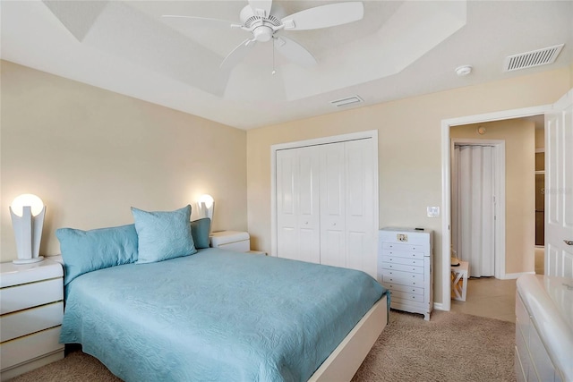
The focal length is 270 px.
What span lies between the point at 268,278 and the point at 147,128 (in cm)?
238

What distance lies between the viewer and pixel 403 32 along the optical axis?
2.27 meters

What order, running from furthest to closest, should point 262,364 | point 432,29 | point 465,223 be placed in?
1. point 465,223
2. point 432,29
3. point 262,364

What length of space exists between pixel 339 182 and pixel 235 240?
165 cm

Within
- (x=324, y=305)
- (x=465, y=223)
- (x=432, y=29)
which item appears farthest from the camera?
(x=465, y=223)

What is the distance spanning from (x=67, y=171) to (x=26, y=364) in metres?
1.60

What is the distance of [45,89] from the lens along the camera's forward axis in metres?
2.43

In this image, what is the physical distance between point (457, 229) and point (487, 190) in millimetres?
745

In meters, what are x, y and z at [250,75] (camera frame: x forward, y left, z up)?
(3.04, 0.41, 1.32)

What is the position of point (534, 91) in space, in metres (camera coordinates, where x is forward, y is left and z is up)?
(2.50, -2.32, 0.93)

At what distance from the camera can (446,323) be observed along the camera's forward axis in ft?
8.63

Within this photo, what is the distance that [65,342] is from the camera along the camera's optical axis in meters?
2.05

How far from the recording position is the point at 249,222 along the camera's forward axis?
4.59m

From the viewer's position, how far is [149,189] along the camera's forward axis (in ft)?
10.4

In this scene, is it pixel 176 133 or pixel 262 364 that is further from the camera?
pixel 176 133

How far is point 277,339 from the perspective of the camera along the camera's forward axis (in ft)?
4.07

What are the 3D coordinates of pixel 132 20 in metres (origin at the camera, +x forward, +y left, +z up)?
(2.06, 1.20, 1.33)

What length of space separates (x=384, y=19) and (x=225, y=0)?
1.28 m

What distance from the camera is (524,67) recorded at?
2.36 metres

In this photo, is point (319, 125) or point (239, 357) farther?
point (319, 125)

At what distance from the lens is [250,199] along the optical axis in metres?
4.57

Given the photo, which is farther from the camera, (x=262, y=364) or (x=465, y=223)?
(x=465, y=223)

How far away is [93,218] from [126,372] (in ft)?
5.66
